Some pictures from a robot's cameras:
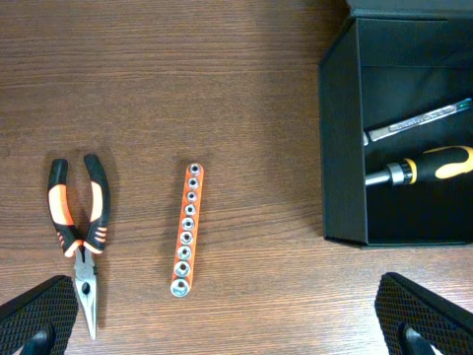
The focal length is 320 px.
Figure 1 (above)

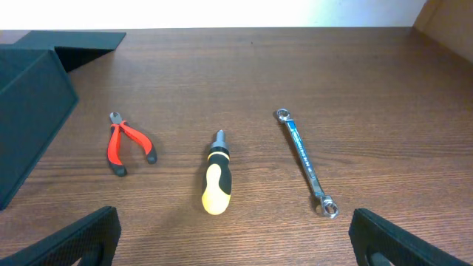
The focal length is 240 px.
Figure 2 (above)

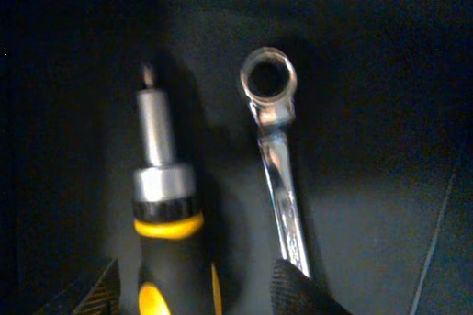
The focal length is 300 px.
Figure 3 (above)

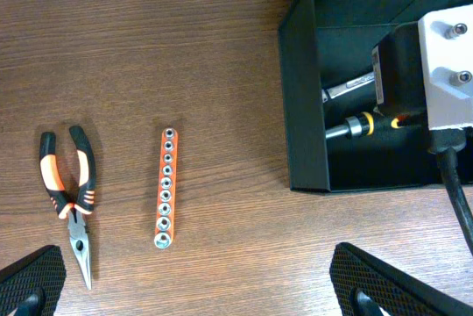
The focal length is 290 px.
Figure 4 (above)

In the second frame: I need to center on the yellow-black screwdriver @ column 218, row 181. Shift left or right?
left
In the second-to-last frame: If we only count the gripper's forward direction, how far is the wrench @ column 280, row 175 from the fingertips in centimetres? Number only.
3.0
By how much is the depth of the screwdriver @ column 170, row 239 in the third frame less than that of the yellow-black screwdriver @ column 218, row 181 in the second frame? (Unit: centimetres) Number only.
13.5
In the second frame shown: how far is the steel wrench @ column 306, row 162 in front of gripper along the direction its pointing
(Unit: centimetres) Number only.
17.2
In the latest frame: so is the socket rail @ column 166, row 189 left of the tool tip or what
yes
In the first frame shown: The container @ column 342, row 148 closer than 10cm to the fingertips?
no
